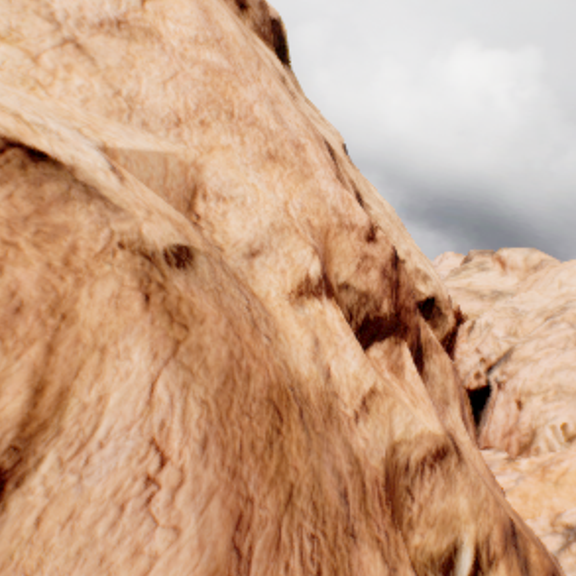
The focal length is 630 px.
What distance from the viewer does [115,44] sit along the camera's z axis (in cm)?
487

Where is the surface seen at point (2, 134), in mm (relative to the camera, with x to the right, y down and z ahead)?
(-1267, -713, 3009)

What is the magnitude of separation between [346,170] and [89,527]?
7593mm

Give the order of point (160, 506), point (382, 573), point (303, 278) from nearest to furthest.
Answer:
1. point (160, 506)
2. point (382, 573)
3. point (303, 278)

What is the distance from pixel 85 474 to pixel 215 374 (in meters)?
0.80

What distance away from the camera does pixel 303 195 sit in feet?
19.0

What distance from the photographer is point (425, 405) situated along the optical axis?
598 cm

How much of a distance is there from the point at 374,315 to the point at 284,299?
1645mm

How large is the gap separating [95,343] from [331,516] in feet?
5.89

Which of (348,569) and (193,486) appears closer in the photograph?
(193,486)

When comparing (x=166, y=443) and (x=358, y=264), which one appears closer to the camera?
(x=166, y=443)

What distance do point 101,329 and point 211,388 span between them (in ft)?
2.04

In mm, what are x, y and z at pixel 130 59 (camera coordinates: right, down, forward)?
(-1185, -1777, 4911)

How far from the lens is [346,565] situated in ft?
12.3

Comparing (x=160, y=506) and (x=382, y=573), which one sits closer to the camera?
(x=160, y=506)

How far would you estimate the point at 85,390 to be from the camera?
2809mm

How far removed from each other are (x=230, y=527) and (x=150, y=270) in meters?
1.27

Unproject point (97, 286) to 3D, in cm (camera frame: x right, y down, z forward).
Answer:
(-84, -3, 301)

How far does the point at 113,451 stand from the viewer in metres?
2.78

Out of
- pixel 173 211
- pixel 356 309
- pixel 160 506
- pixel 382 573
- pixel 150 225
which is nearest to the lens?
pixel 160 506

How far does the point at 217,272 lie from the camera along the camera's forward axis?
411cm

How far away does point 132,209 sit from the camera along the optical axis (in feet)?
11.6

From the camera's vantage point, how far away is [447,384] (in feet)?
28.2
